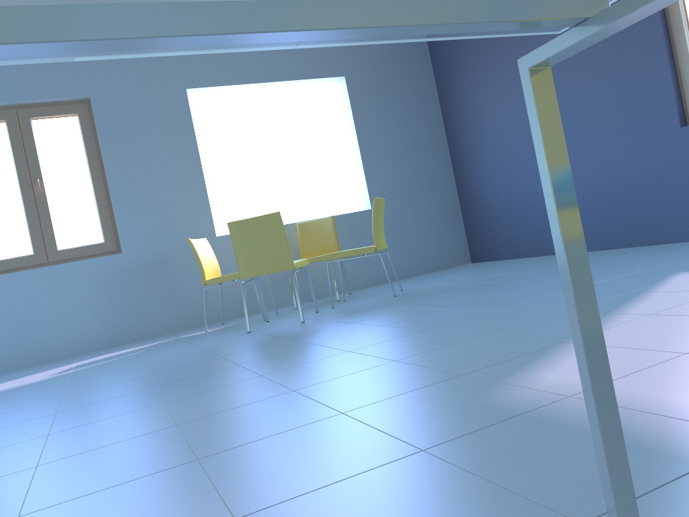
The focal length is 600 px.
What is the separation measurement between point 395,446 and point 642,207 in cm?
357

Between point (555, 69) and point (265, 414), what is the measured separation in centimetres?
391

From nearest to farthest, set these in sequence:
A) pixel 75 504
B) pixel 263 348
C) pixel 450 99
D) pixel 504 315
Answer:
1. pixel 75 504
2. pixel 504 315
3. pixel 263 348
4. pixel 450 99

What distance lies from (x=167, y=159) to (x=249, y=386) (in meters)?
3.36

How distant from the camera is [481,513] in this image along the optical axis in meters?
0.81

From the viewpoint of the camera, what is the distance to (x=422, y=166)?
19.2 ft

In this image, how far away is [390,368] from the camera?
1.84 meters

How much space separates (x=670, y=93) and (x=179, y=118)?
3.64 meters

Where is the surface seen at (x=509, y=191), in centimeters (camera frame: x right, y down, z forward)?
(146, -59, 526)

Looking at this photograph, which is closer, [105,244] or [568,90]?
[568,90]

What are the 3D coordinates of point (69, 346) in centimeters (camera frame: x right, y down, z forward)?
(-210, 67, 455)

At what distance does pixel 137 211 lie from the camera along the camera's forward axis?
15.8ft

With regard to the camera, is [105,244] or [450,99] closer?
[105,244]

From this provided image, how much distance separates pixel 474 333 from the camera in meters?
2.14

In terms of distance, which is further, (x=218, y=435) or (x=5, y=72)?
(x=5, y=72)

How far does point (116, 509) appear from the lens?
43.5 inches

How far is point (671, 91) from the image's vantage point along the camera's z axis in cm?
370

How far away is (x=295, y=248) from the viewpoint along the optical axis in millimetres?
5294

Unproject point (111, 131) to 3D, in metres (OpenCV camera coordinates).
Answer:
(-1.86, -1.01, 4.77)

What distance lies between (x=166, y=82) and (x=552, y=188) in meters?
4.84

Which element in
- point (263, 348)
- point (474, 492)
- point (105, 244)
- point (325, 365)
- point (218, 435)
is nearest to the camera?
point (474, 492)

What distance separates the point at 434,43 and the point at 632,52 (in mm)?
2319

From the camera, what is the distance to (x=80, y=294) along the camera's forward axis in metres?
4.60
